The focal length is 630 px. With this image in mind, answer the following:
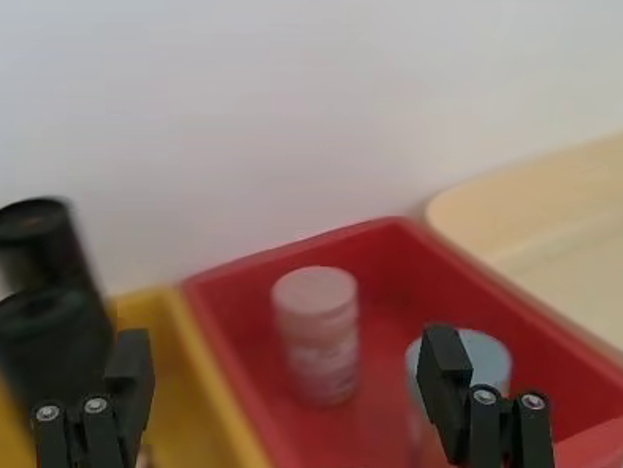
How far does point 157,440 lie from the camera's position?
1.225ft

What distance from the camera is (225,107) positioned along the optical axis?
0.40 meters

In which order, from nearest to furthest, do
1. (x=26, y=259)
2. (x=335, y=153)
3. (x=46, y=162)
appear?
(x=26, y=259), (x=46, y=162), (x=335, y=153)

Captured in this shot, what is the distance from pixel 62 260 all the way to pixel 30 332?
8.1 centimetres

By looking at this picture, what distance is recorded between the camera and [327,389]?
0.40m

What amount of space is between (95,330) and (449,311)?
0.28 metres

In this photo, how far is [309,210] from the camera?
1.513 feet

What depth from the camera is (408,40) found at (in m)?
0.46

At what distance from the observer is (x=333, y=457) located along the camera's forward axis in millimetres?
373

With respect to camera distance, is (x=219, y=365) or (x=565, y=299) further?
(x=565, y=299)

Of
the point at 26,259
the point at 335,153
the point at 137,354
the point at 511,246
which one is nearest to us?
the point at 137,354

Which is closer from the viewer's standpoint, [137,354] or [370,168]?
[137,354]

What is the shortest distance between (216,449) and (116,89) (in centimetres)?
22.3

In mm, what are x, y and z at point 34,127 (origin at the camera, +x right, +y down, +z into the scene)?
(-157, -60, 348)

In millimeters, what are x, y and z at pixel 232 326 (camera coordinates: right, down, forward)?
(-57, 66, 444)

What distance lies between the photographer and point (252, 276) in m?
0.44

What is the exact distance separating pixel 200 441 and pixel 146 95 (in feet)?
0.70

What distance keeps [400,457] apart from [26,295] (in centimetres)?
24.1

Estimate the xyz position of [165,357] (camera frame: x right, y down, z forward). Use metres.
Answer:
(-0.099, 0.084, 0.413)

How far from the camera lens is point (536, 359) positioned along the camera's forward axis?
0.38 m

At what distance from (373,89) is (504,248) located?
0.639ft

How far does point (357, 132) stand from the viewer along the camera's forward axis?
458 mm

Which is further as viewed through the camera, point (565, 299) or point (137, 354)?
point (565, 299)
